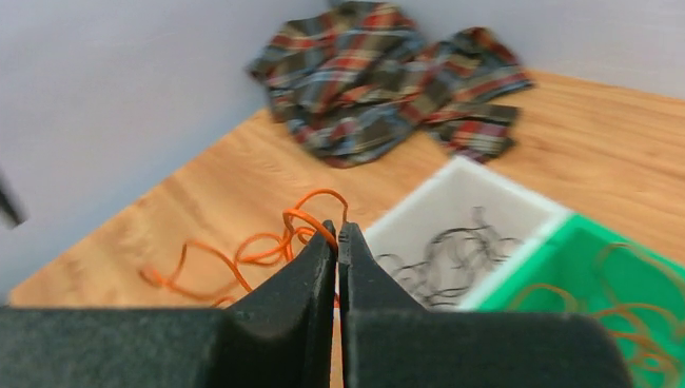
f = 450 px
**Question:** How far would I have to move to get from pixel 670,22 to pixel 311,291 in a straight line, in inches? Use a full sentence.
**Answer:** A string stretched from pixel 670,22 to pixel 311,291 would measure 20.9 in.

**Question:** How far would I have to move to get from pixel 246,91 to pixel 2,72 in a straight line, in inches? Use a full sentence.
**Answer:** A string stretched from pixel 246,91 to pixel 2,72 would measure 13.5 in.

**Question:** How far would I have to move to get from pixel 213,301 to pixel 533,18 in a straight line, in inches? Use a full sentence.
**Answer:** A string stretched from pixel 213,301 to pixel 533,18 would measure 20.4 in.

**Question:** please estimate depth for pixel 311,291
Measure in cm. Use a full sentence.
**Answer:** Pixel 311,291 is at a depth of 8.9 cm.

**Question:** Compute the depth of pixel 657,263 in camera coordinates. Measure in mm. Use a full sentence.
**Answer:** Looking through the camera, pixel 657,263 is about 288 mm away.

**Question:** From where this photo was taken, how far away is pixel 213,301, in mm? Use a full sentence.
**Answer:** Measured from the camera, pixel 213,301 is 506 mm away.

